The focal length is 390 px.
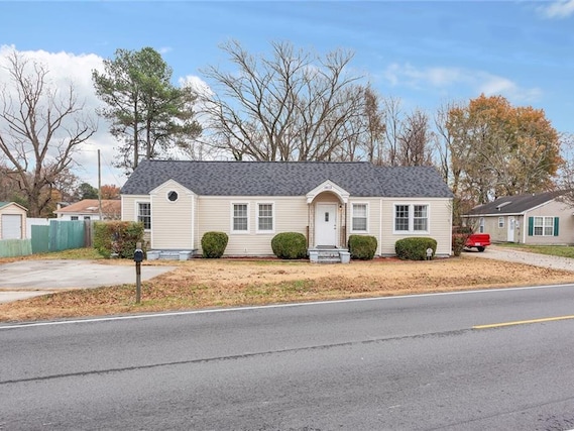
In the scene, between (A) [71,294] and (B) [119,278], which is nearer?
(A) [71,294]

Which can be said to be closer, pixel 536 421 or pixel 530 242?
pixel 536 421

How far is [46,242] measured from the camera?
2097 cm

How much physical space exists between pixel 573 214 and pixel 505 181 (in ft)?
42.2

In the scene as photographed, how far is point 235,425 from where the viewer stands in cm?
322

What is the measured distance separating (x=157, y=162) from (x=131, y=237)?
5.60 m

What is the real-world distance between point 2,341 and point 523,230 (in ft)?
111

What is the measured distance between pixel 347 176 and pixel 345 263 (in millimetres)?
5827

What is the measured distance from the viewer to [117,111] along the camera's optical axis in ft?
104

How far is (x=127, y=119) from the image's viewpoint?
31.8m

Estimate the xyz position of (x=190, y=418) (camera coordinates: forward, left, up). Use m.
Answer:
(3.34, 0.83, -1.75)

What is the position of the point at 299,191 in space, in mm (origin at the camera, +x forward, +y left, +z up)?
(19807, -626, 1241)

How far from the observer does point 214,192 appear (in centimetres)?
1964

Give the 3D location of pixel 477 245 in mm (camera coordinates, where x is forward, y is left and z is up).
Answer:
(23469, -11634, -1845)

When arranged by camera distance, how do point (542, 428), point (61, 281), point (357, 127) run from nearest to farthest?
point (542, 428)
point (61, 281)
point (357, 127)

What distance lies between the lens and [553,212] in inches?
1191

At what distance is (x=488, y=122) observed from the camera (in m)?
43.4

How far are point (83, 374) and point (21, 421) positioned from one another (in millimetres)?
1032

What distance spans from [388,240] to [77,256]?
15301 mm

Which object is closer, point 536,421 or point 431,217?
point 536,421

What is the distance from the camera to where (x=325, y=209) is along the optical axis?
19654 millimetres

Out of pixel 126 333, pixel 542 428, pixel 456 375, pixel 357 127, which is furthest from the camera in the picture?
pixel 357 127

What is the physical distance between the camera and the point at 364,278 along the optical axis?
12.0 metres
